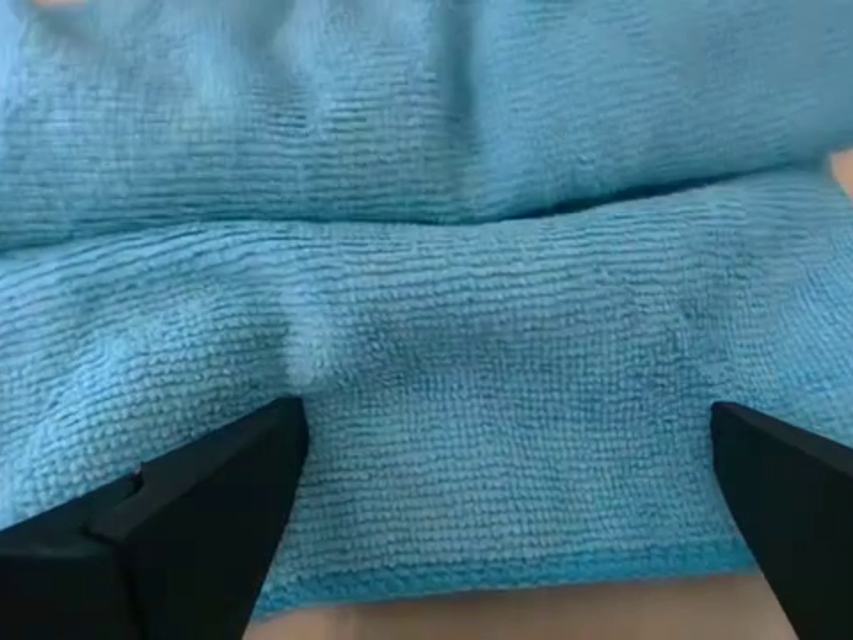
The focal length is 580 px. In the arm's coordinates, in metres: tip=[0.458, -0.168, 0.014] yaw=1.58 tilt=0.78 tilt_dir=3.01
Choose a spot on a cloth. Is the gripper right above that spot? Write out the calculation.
Cloth: at (473, 221)
Going straight down, the gripper lands at: (509, 426)
Error right in the picture ≈ -0.009 m
Error up in the picture ≈ 0.039 m
Picture right, in the arm's axes = (cos(yaw), sin(yaw)) = (cos(1.58), sin(1.58)) = (-0.009, 1.000)
Picture up, in the arm's axes = (-sin(yaw), cos(yaw)) = (-1.000, -0.009)
Move = error right × picture right + error up × picture up = -0.009 × (-0.009, 1.000) + 0.039 × (-1.000, -0.009) = (-0.039, -0.009) m
Target = tip + move = (0.458, -0.168) + (-0.039, -0.009) = (0.419, -0.177) m
Length of the move = √((-0.039)² + (-0.009)²) = 0.040 m
Lined up (within 0.02 m)? 0.040 ≥ 0.02, so no
